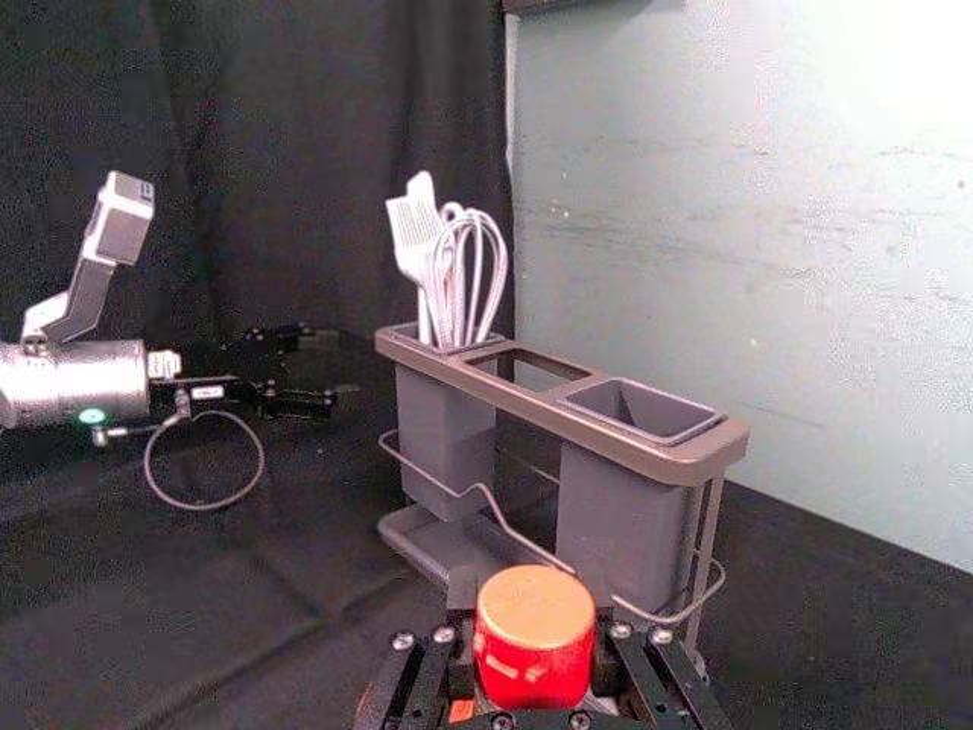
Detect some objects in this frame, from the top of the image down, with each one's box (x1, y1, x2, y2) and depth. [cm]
- white spatula: [407, 170, 436, 344]; 39.9 cm
- white spatula: [386, 196, 453, 348]; 36.8 cm
- gray utensil holder rack: [376, 322, 750, 651]; 24.9 cm

